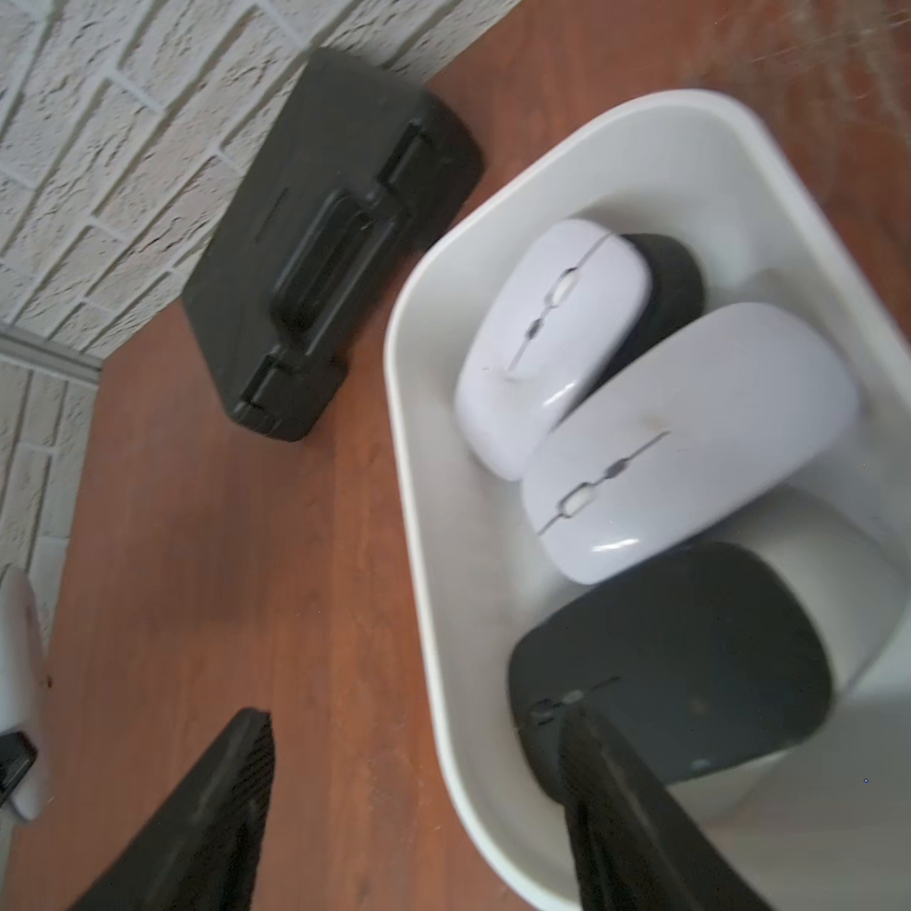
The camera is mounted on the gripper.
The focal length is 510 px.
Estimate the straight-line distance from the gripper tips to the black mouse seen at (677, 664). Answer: About 0.094 m from the black mouse seen at (677, 664).
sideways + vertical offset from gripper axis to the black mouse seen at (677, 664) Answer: To line the gripper up with the black mouse seen at (677, 664) in its own frame, it should move 0.075 m to the right and 0.033 m down.
